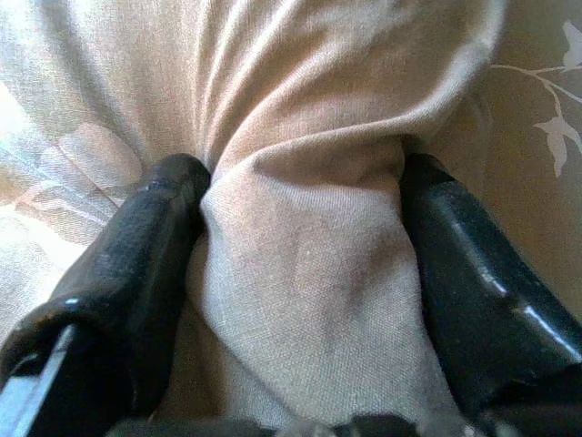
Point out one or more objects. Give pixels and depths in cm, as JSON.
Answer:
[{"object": "pillowcase", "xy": [301, 273], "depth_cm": 6.2}]

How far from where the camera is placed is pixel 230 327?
63 millimetres

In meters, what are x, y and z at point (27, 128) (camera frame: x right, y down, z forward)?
(-0.064, -0.021, 0.088)

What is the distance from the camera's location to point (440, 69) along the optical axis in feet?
0.261

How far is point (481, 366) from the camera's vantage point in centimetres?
5.7

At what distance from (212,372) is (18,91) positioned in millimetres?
80

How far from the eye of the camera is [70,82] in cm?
8.7

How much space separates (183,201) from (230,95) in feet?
0.088

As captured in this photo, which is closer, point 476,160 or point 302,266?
point 302,266

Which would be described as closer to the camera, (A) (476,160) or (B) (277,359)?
(B) (277,359)

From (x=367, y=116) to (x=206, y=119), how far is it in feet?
0.124

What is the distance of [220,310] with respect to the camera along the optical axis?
0.064 m

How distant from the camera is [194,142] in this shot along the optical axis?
92 mm

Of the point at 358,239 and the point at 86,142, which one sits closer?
the point at 358,239

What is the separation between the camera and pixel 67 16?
87mm

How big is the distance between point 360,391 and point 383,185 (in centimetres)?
4.1

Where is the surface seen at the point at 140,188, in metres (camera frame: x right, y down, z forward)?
(-0.030, -0.005, 0.072)

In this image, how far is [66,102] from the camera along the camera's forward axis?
8.7 cm
